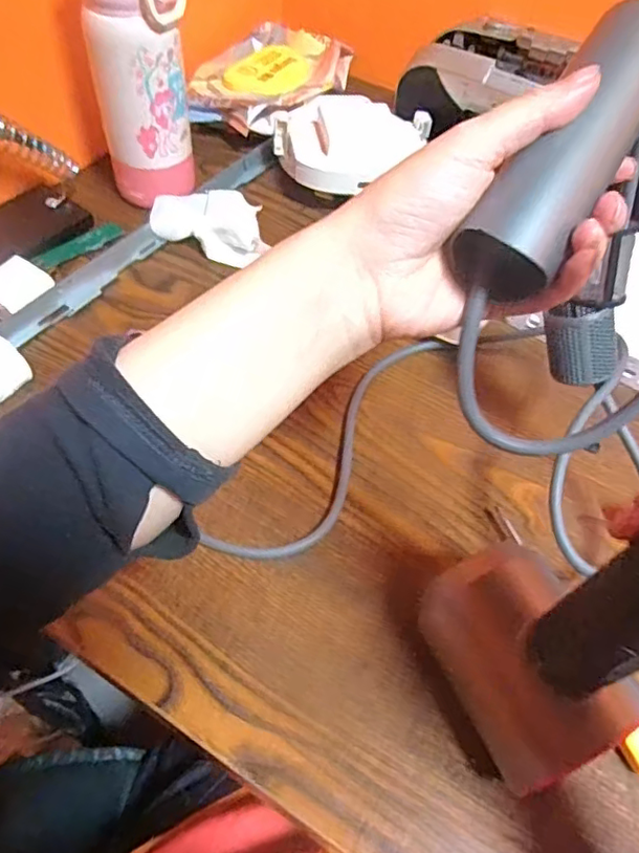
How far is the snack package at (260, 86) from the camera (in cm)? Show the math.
Opposite edges: (209, 113), (335, 39)
True span ≈ 15.5 cm
Apparent span = √((335 − 209)² + (113 − 39)²) = 146 px
Focal length ≈ 610 px
Distance = focal length × true span / apparent span = 610 × 15.5 / 146 = 64.8 cm
